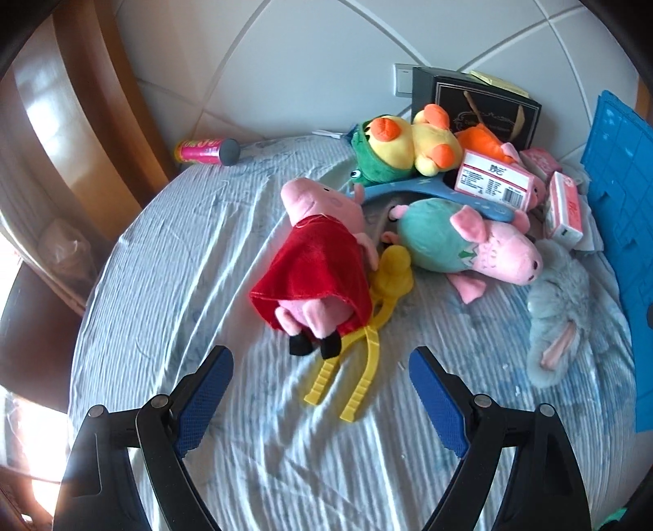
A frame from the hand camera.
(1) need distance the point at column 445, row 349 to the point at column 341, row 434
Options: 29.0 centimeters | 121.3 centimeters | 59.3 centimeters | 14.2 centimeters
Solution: 14.2 centimeters
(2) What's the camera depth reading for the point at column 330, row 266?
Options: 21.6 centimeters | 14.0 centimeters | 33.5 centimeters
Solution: 21.6 centimeters
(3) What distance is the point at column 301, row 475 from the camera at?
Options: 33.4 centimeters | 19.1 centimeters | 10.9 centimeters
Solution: 19.1 centimeters
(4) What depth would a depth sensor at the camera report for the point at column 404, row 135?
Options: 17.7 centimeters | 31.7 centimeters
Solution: 31.7 centimeters
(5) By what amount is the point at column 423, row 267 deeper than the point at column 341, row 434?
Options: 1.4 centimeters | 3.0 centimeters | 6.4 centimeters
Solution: 6.4 centimeters
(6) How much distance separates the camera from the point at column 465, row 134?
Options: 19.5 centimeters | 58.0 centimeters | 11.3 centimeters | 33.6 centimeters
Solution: 33.6 centimeters
